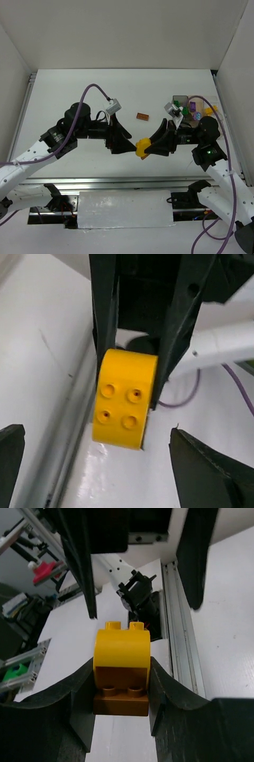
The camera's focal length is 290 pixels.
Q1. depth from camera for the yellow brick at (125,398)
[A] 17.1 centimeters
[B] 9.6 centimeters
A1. A

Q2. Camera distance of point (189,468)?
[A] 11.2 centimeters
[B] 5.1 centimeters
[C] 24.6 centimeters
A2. A

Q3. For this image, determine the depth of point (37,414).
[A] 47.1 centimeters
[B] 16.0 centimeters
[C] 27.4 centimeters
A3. A

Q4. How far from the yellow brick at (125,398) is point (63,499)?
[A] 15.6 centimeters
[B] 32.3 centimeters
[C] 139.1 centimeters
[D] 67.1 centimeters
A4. B

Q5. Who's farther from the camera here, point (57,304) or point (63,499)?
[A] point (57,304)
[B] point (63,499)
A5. A

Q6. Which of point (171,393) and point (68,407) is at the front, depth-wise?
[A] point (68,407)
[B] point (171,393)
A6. A

